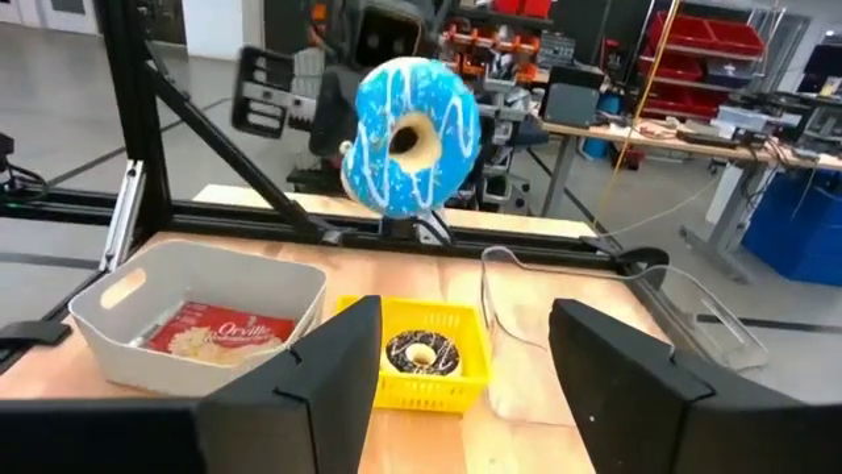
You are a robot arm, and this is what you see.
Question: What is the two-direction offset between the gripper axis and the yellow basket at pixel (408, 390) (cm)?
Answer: The in-plane displacement from the gripper axis to the yellow basket at pixel (408, 390) amounts to 2.4 centimetres to the left and 20.7 centimetres down.

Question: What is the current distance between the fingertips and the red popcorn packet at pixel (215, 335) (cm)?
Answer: 40.5 centimetres.

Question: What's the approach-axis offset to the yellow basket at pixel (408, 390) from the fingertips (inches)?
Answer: Close to 8.4 inches.

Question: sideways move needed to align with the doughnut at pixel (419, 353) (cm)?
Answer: That's 1.5 centimetres to the left.

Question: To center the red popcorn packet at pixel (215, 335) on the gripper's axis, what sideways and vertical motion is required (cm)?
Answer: It's 22.6 centimetres to the left and 19.1 centimetres down.

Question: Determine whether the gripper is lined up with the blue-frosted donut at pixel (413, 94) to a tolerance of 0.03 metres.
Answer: no

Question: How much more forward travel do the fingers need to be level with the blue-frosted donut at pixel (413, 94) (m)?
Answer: Approx. 0.091 metres.

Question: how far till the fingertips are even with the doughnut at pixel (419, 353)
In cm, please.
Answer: 23.9 centimetres ahead.

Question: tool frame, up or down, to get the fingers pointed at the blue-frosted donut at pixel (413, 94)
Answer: You'd move up.

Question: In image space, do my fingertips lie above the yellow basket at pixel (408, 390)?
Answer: Yes.

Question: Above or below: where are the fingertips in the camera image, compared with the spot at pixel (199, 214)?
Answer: In the camera image, the fingertips are below the spot at pixel (199, 214).

